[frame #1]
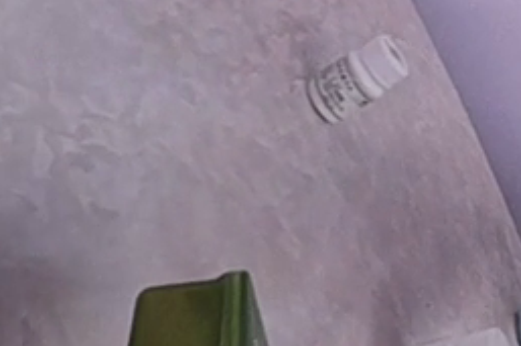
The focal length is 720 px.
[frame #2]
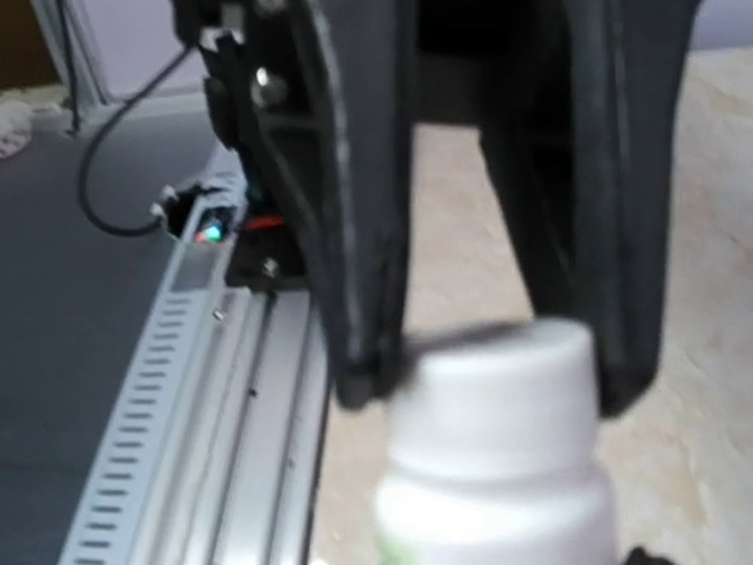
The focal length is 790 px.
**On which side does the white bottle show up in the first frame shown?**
right

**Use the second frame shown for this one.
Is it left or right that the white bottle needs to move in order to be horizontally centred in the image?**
left

